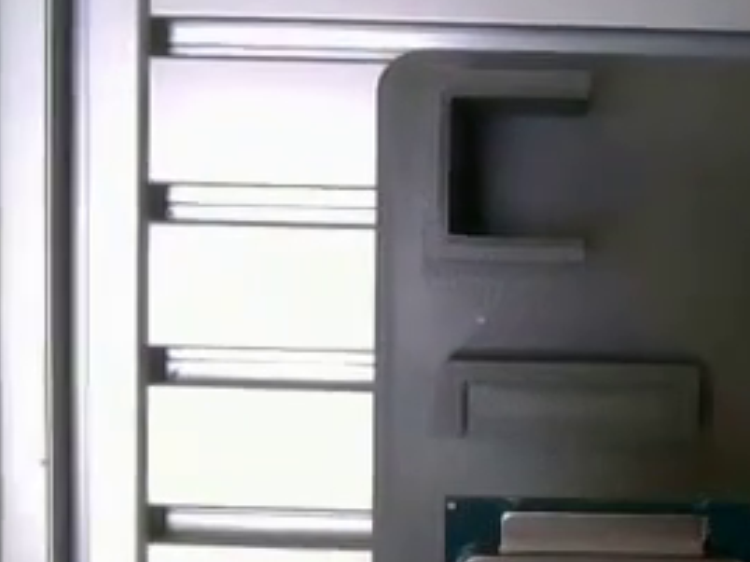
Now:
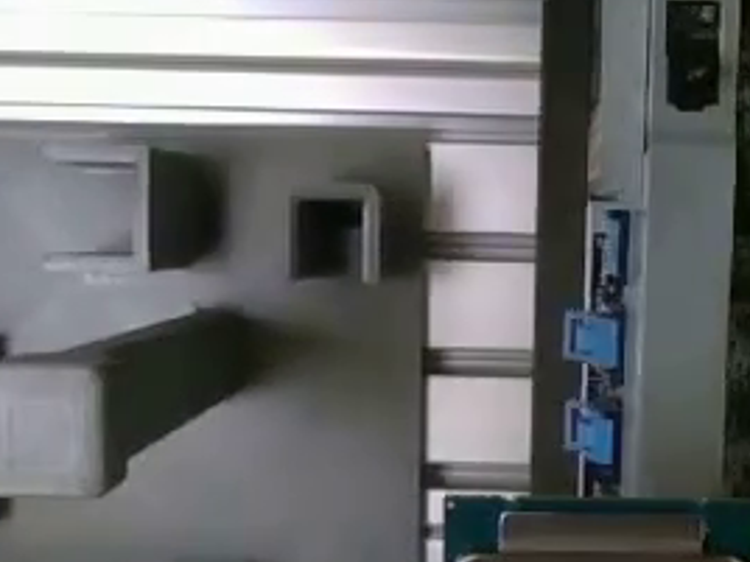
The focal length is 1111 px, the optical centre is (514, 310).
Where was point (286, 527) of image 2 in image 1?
out of view
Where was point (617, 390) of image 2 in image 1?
out of view
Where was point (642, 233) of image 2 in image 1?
out of view
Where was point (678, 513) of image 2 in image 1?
on the gripper
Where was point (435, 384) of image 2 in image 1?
out of view
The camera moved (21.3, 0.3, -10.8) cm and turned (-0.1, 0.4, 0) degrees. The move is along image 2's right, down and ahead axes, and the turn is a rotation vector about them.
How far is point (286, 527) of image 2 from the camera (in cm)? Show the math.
In image 1: out of view, so can't triangulate
Depth ≈ 37.6 cm
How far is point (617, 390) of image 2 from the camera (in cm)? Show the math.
In image 1: out of view, so can't triangulate
Depth ≈ 23.3 cm
